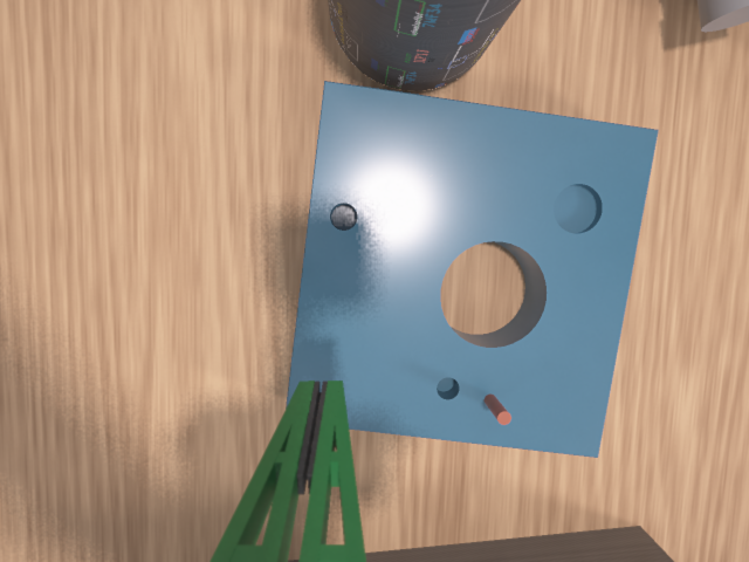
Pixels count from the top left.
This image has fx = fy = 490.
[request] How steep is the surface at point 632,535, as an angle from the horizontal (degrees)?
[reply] 90
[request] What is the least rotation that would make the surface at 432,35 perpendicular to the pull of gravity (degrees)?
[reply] 90
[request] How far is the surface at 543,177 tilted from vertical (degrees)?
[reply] 90
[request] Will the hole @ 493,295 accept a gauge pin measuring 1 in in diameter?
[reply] yes
